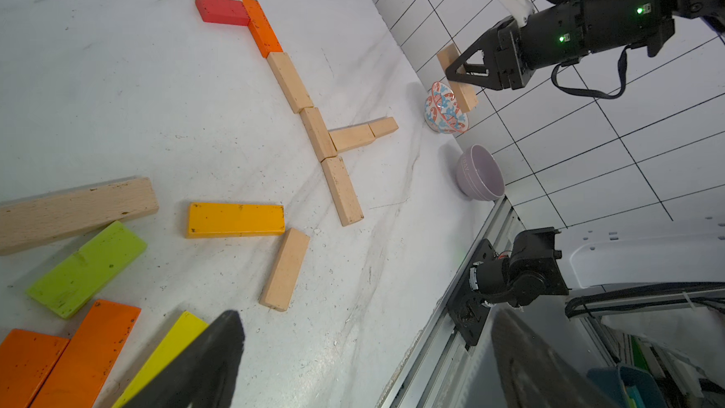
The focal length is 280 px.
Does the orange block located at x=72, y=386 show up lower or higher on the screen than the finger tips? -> Lower
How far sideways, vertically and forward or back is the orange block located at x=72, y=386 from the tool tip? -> 7.1 in to the left, 4.2 in down, 1.4 in forward
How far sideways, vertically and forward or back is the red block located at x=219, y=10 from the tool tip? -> 7.4 in to the left, 3.6 in up, 13.9 in forward
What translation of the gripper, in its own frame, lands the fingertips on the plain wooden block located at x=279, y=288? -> 3.1 in to the left, 5.4 in down, 5.1 in forward
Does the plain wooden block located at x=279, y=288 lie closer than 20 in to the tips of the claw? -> Yes
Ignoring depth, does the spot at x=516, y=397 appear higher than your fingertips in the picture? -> No
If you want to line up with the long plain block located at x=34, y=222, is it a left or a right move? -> Left
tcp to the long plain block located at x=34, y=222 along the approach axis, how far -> 3.7 in
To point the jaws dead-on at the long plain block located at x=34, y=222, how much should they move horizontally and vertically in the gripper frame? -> 8.9 in to the left, 1.3 in down
